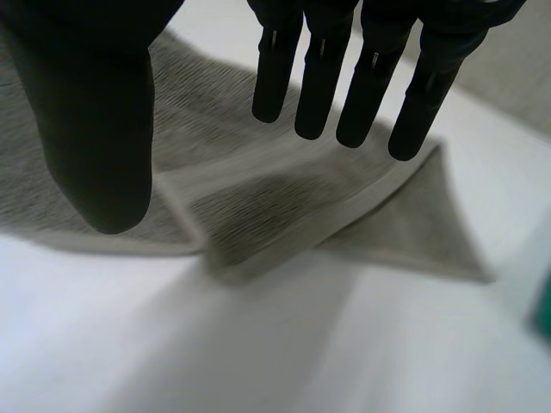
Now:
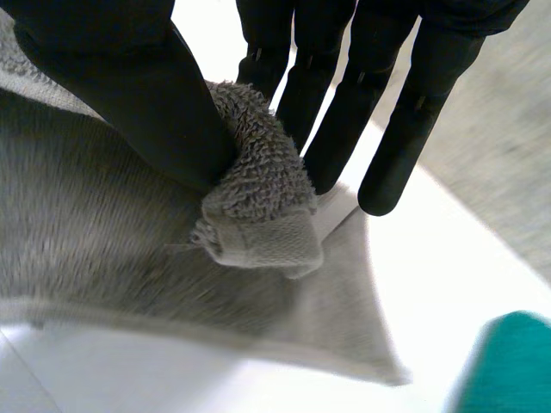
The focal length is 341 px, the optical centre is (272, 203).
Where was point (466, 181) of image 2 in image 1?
[535, 105]
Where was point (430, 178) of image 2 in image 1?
[496, 111]
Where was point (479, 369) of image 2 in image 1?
out of view
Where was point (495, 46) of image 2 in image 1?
out of view
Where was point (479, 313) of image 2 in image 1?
out of view
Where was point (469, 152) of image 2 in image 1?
[534, 76]
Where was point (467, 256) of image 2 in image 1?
[545, 176]
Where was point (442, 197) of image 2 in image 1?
[511, 126]
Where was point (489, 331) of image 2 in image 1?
out of view
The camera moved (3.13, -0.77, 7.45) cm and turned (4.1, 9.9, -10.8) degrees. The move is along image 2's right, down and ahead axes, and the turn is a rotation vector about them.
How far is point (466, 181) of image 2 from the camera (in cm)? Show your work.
Match in image 1: (535, 105)
Lens distortion: small
With the camera's turn undone = (535, 105) rotated by (-4.1, -9.9, 10.8) degrees = (459, 179)
Parallax in x = 459 − 466 = -7 px, too small to triangulate
Estimated depth ≈ 53.0 cm
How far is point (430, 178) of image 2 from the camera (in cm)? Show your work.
Match in image 1: (496, 111)
Lens distortion: small
With the camera's turn undone = (496, 111) rotated by (-4.1, -9.9, 10.8) degrees = (427, 177)
Parallax in x = 427 − 430 = -3 px, too small to triangulate
Estimated depth ≈ 54.1 cm
